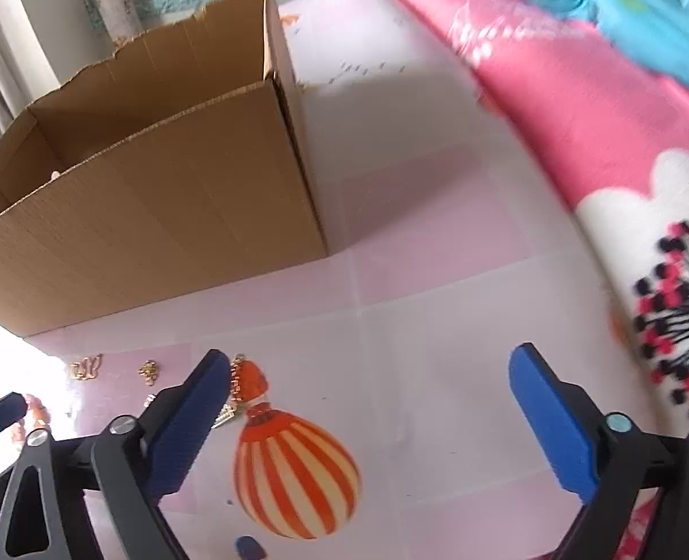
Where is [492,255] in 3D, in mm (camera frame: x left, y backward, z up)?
(-81, -180, 13)

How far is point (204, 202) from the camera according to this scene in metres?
0.142

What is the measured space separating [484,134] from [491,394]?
17.8cm

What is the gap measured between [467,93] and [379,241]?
16.5 centimetres

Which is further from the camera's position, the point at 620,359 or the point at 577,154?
the point at 577,154

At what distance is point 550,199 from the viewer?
189 mm

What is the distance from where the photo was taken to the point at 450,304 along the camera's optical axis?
17.3 cm

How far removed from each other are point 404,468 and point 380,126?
9.04 inches

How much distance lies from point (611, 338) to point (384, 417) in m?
0.124

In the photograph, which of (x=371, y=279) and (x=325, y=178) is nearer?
(x=371, y=279)

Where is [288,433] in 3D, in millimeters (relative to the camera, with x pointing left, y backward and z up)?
(27, -155, -73)

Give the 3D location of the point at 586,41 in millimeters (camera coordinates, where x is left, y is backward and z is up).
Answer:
(-272, -257, 267)

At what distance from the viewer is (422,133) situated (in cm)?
23.7

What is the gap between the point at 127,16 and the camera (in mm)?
1162

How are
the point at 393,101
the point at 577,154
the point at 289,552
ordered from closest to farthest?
the point at 289,552, the point at 577,154, the point at 393,101

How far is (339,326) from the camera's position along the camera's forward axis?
0.587 ft

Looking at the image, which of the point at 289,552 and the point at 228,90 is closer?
the point at 289,552

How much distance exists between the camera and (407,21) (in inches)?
13.24

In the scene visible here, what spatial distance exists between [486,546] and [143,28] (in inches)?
91.04

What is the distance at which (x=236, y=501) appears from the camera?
140 millimetres

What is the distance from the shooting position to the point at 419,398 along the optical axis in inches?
6.05

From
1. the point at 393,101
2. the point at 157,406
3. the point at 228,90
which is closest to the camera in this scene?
the point at 157,406

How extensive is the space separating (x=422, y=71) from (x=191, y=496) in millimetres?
361
